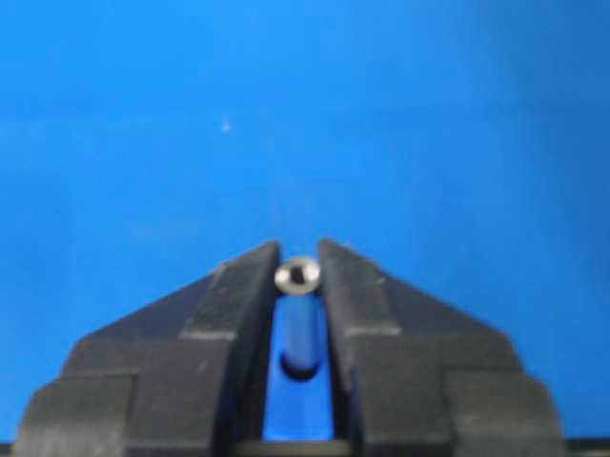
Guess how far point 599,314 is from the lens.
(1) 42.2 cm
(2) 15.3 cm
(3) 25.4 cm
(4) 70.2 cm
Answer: (3)
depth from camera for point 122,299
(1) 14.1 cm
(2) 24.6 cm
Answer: (2)
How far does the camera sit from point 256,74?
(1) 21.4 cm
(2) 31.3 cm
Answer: (2)
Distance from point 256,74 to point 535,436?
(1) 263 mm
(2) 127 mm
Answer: (1)
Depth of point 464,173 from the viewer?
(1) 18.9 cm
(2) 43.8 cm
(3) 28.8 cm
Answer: (3)
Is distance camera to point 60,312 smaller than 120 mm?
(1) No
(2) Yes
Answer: (1)
